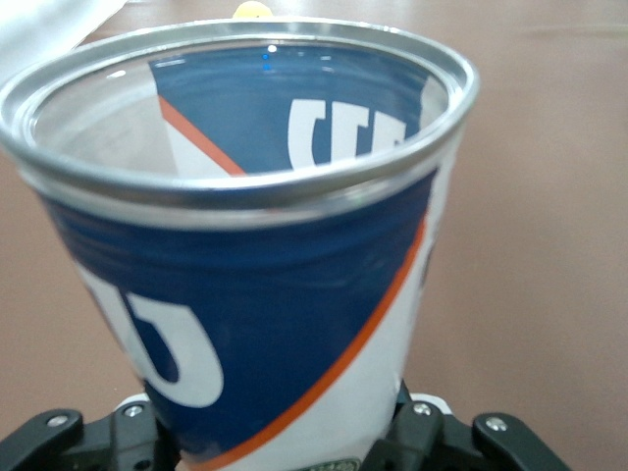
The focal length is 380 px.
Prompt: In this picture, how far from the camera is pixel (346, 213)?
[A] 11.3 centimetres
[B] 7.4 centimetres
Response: [B]

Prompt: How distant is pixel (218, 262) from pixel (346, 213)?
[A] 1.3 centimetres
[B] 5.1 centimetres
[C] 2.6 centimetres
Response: [C]

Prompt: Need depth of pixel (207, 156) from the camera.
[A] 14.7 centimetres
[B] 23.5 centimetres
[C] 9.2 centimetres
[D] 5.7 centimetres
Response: [A]

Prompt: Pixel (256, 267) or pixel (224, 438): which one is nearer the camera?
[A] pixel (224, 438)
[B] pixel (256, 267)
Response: [B]

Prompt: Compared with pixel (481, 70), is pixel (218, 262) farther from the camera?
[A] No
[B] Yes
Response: [A]

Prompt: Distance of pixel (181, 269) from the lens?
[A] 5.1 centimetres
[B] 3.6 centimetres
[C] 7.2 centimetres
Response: [C]

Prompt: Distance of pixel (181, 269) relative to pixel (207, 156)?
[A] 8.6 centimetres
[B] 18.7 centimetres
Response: [A]

